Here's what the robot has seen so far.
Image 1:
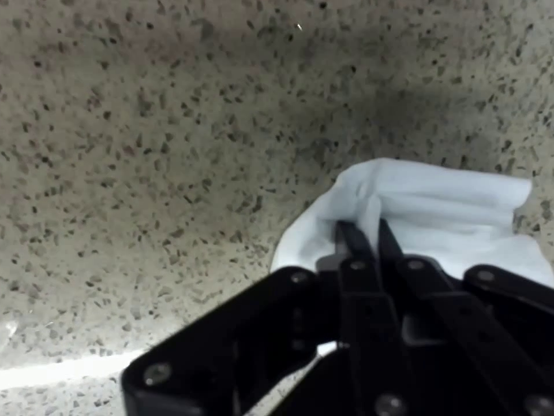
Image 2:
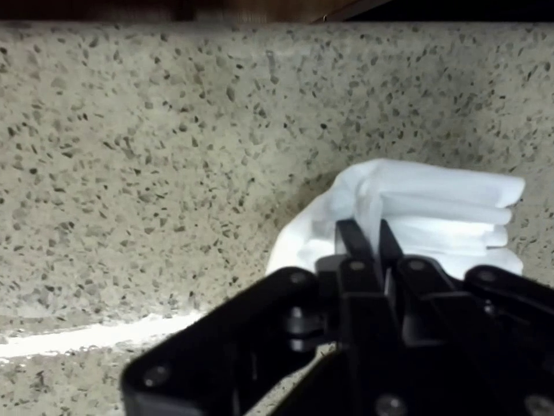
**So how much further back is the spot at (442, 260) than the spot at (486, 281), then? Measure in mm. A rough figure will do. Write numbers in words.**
Fifty-five millimetres.

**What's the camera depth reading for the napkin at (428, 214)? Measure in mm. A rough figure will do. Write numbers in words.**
One hundred sixty-eight millimetres.

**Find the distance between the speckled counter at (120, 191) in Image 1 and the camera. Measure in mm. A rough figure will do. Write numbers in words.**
One hundred sixty-one millimetres.

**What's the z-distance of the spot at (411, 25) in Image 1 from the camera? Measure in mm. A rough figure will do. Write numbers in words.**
One hundred sixty-eight millimetres.

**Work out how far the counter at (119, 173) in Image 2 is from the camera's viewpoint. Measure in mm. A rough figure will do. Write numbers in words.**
One hundred eighty-two millimetres.

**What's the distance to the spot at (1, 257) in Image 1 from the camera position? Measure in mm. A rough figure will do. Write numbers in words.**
One hundred fifty-eight millimetres.

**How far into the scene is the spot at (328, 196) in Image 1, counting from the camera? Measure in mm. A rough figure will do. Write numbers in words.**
One hundred sixty-four millimetres.

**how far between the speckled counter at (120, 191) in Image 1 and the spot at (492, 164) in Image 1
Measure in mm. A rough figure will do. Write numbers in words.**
One hundred fifty-four millimetres.

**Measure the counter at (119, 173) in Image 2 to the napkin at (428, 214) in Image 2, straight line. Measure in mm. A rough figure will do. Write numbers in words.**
One hundred twenty-nine millimetres.

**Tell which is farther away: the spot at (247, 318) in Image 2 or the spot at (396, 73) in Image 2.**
The spot at (396, 73) in Image 2.

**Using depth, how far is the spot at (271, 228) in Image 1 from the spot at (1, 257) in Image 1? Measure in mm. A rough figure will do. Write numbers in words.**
One hundred millimetres.

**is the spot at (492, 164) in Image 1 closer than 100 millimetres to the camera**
No.

